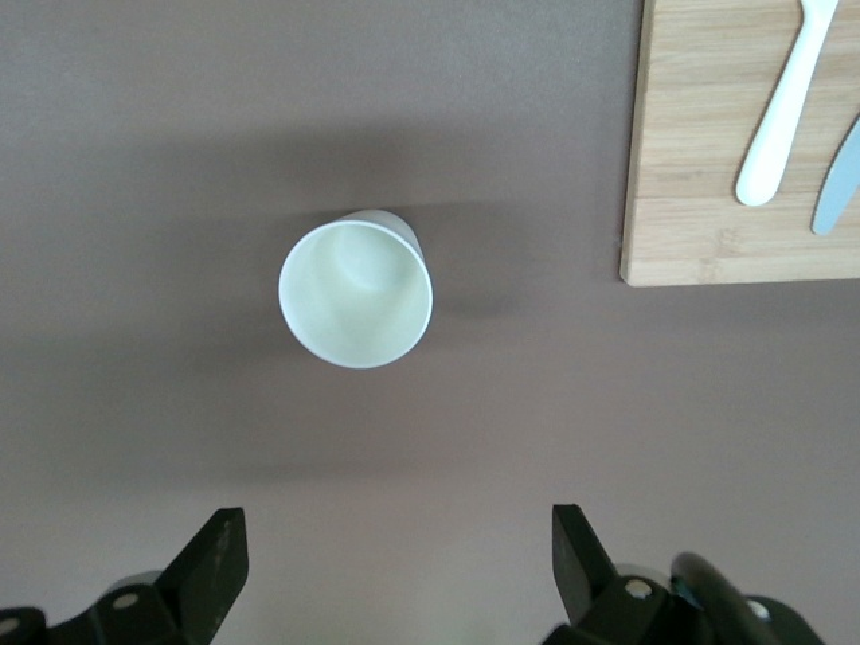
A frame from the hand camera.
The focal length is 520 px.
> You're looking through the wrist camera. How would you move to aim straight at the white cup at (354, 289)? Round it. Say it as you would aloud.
Left four centimetres and up six centimetres
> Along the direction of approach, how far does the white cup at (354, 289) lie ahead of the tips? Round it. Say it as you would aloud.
Seventeen centimetres
